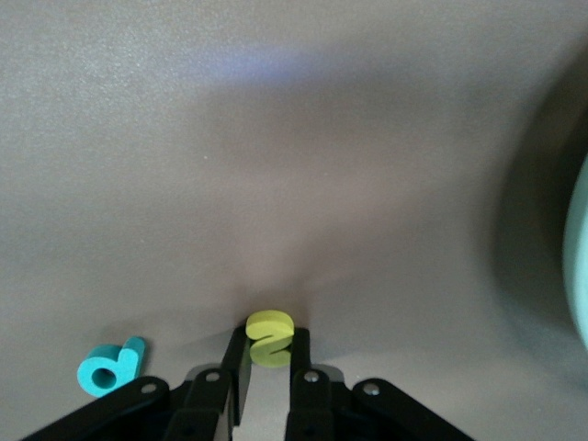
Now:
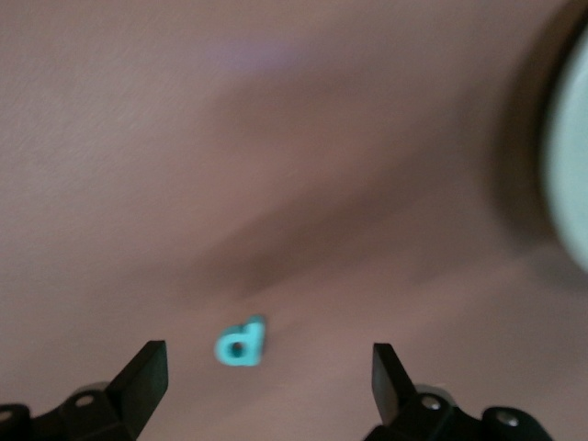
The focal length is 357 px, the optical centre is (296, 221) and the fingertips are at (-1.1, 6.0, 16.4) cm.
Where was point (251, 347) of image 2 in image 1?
[118, 380]
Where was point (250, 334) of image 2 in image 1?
[121, 363]
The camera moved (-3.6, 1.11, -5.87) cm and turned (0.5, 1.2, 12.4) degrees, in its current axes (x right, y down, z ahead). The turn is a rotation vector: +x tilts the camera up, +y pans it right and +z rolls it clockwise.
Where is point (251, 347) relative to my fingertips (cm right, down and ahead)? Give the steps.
Same point in image 1: (118, 380)
Lens distortion: small
Without the rotation = (118, 380) rotated by (-0.5, -1.2, -12.4) degrees = (147, 421)
Disparity in x = 147 - 251 = -104 px
Pixels from centre = 147 - 296 = -149 px
Depth = (focal length · move right - pixels from centre · move ahead) / disparity = (357 · (-3.6) - (-149) · (-5.87)) / (-104) = (-1285.2 - 874.63) / (-104) = -2159.83 / (-104) = 20.8 cm
Right of the camera = (x - centre x) · depth / focal length = (251 - 296) · 20.8 / 357 = -2.6 cm
Down from the camera = (y - centre y) · depth / focal length = (347 - 221) · 20.8 / 357 = 7.3 cm
Offset = (right, down, depth) - fingertips = (-2.6, 7.3, 20.8) - (-1.1, 6.0, 16.4) = (-1.5, 1.3, 4.4) cm
Between the fingers? no
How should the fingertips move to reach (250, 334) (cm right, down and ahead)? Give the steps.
Same point in image 1: (121, 363)
Lens distortion: small
Without the rotation = (121, 363) rotated by (-0.5, -1.2, -12.4) degrees = (147, 404)
Disparity in x = 147 - 250 = -103 px
Pixels from centre = 147 - 296 = -149 px
Depth = (focal length · move right - pixels from centre · move ahead) / disparity = (357 · (-3.6) - (-149) · (-5.87)) / (-103) = (-1285.2 - 874.63) / (-103) = -2159.83 / (-103) = 21.0 cm
Right of the camera = (x - centre x) · depth / focal length = (250 - 296) · 21.0 / 357 = -2.7 cm
Down from the camera = (y - centre y) · depth / focal length = (334 - 221) · 21.0 / 357 = 6.6 cm
Offset = (right, down, depth) - fingertips = (-2.7, 6.6, 21.0) - (-1.1, 6.0, 16.4) = (-1.6, 0.6, 4.6) cm
Between the fingers? no
